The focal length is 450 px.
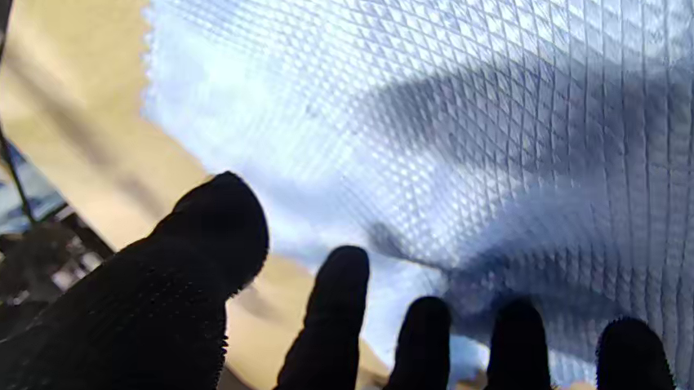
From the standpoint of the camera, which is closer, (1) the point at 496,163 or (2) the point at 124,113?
(1) the point at 496,163

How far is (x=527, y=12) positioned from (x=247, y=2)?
9.5 centimetres

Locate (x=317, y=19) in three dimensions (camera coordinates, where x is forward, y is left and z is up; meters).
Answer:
(0.134, 0.008, 0.050)

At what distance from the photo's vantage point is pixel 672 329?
108 mm

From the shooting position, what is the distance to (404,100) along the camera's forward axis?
0.128 m

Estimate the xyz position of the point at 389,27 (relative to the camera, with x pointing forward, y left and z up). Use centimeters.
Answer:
(11.7, -1.1, 4.3)

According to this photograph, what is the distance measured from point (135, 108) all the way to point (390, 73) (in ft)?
0.717

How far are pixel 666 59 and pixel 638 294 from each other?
0.063 meters

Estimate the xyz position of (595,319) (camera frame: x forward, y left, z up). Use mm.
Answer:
(125, -75, -37)

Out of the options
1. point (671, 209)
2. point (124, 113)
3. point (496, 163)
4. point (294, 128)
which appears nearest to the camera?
point (671, 209)

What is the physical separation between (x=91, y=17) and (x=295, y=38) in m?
0.162

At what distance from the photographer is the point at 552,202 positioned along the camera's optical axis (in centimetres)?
11.0

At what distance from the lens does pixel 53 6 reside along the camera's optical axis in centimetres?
27.8

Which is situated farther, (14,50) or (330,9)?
(14,50)

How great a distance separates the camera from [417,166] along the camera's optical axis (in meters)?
0.139

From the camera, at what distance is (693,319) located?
0.102 m

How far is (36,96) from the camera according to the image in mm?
439

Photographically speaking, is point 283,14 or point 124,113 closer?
point 283,14

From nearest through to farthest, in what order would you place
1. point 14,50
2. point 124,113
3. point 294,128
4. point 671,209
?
point 671,209, point 294,128, point 124,113, point 14,50

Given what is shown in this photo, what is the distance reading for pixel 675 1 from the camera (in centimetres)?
7.2

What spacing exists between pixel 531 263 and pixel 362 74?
75 millimetres

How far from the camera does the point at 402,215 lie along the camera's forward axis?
157 mm

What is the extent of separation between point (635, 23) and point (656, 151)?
0.026 meters
